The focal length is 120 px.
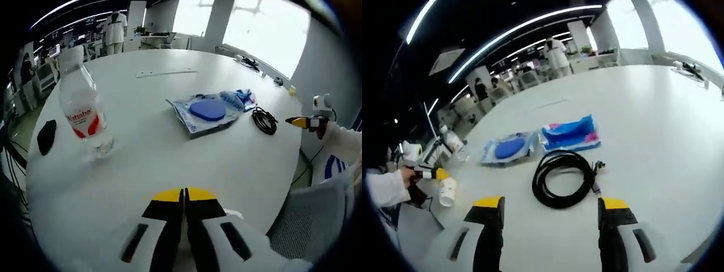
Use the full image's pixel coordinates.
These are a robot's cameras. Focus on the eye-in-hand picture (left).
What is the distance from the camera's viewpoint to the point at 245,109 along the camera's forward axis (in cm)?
35.0

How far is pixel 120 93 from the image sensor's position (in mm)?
299

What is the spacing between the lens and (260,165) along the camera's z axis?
22.4 cm

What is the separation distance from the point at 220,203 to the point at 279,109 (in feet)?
1.99

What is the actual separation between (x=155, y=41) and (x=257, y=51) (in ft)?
8.81

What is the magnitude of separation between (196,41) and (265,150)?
368.7cm

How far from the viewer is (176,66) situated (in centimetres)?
50.9

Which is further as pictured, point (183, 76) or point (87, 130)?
point (183, 76)

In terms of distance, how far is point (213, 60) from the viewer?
2.615 ft

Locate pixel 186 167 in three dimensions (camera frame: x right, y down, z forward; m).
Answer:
(0.004, 0.053, 0.196)

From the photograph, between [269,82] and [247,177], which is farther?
[269,82]

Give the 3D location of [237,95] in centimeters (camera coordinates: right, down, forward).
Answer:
(17.6, -13.0, 35.0)

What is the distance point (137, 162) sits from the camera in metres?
0.18

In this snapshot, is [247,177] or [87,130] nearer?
[87,130]

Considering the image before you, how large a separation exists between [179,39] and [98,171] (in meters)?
3.84

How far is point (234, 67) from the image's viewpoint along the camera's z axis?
0.82 m

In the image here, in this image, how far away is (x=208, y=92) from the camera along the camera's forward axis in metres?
0.38
